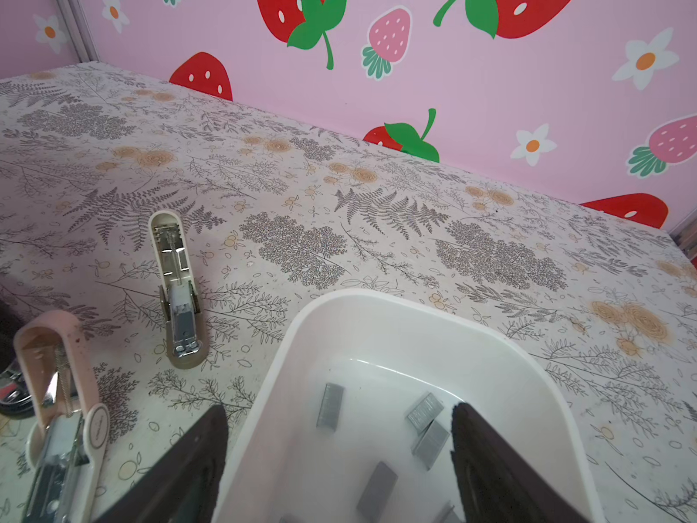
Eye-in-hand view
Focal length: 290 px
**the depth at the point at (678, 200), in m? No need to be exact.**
About 0.48 meters

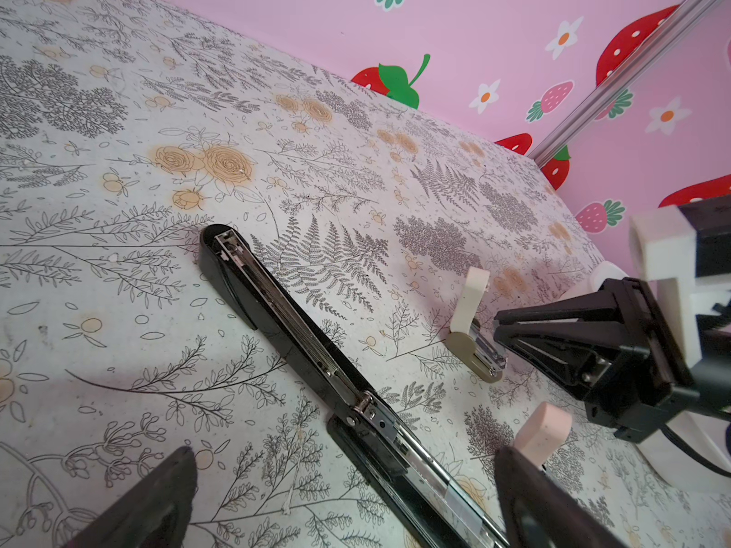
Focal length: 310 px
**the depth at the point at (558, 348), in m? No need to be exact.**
About 0.26 meters

